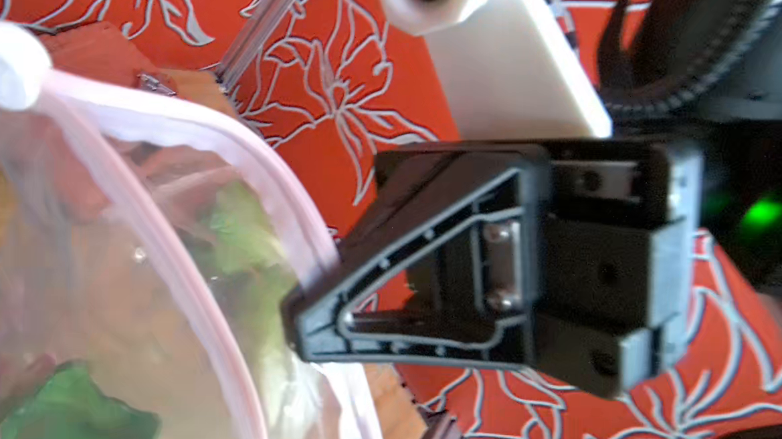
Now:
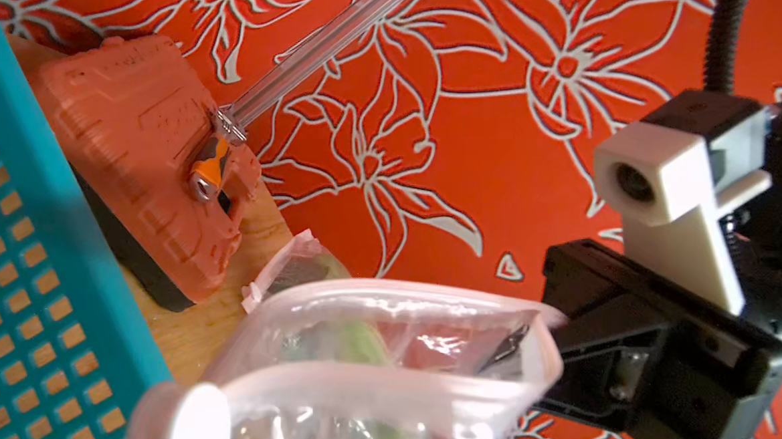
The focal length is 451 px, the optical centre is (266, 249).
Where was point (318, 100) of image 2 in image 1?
[289, 42]
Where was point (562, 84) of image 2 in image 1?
out of view
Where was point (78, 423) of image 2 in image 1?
out of view
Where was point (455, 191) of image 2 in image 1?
[414, 107]
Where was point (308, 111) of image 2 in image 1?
[283, 55]
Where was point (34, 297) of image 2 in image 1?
out of view
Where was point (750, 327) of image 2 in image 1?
moved
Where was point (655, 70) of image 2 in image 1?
out of view
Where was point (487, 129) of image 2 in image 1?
hidden
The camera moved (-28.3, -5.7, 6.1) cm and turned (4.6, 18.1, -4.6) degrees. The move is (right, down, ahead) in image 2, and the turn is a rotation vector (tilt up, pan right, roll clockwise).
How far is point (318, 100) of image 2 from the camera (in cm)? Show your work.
In image 1: (289, 42)
Lens distortion: small, but non-square pixels can throw off triangulation
Depth ≈ 76.8 cm
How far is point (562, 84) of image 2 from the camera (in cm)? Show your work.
In image 1: out of view, so can't triangulate
Depth ≈ 64.3 cm
